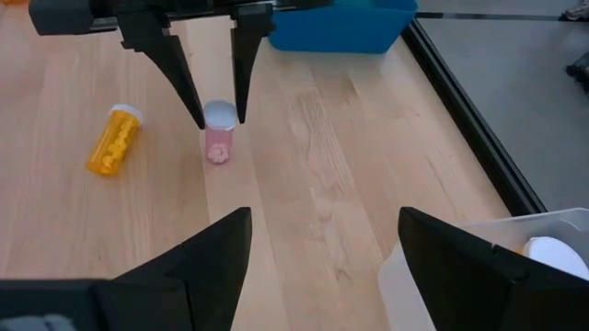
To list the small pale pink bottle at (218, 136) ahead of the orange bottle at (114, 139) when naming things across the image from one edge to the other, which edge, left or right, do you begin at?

right

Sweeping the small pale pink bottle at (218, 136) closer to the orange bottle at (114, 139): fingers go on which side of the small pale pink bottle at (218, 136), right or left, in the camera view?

right

